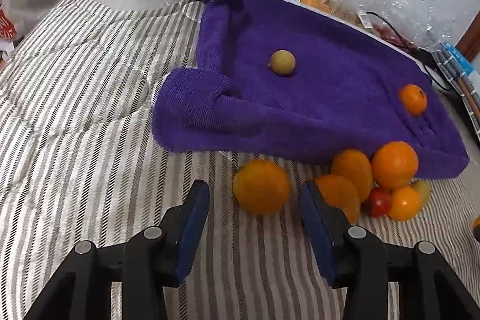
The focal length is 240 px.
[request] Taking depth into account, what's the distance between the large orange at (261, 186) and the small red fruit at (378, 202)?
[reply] 3.9 inches
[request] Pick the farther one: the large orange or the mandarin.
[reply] the mandarin
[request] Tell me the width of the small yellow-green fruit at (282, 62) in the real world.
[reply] 1.0 inches
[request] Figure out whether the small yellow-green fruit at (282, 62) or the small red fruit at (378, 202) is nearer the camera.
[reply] the small red fruit
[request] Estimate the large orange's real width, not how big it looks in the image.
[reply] 1.3 inches
